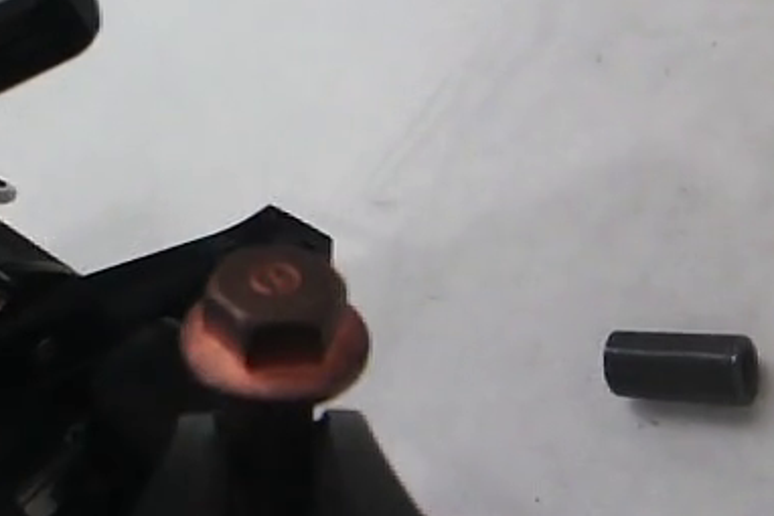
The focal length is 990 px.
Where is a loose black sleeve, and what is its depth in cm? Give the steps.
Position in the image: (679, 363)
Edges: (679, 402), (682, 333)
Size in pixels = √((682 - 679)² + (402 - 333)²) = 69 px
Physical size ≈ 1.7 cm
Depth = focal length × physical size / size in pixels = 990 × 1.7 / 69 = 24.4 cm
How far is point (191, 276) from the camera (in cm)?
15.5
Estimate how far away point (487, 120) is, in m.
0.341
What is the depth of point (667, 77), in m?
0.306
